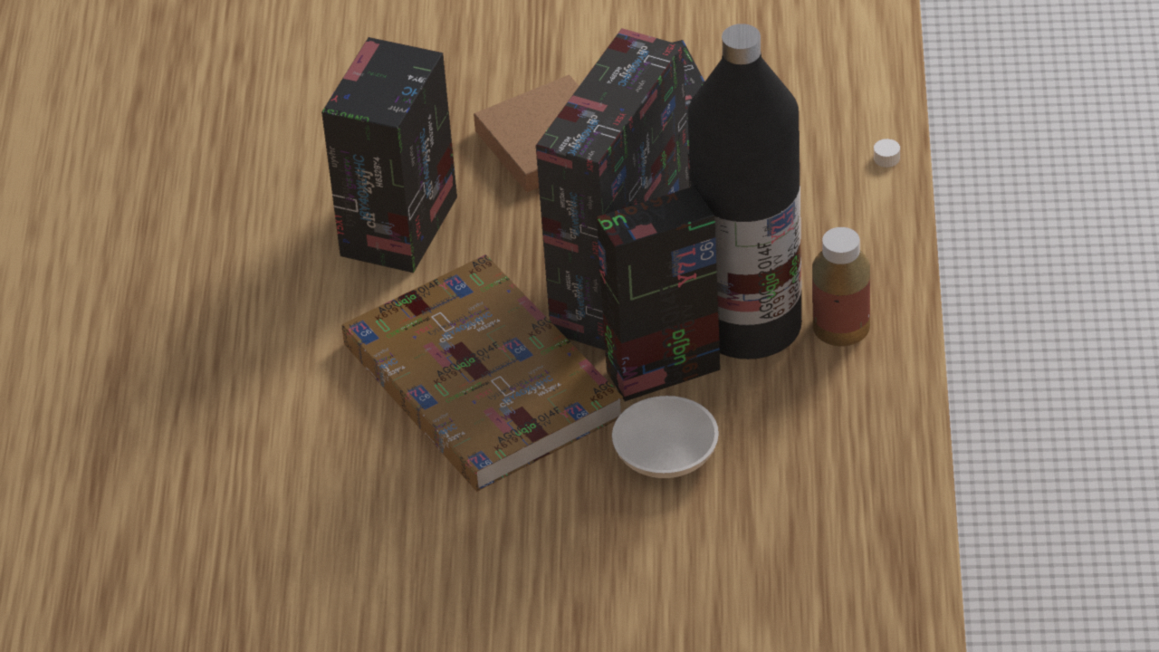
the spot at pixel (847,24) distance from viewpoint: 3.5 meters
lens-to-bottle @ (841,289) distance: 3.2 meters
the box @ (608,167) distance from lens: 3.1 meters
depth to the spot at pixel (1020,299): 4.6 meters
real distance the box @ (608,167) to the book @ (482,371): 0.2 meters
est. distance the bottle @ (841,289) to the spot at pixel (579,292): 0.2 meters
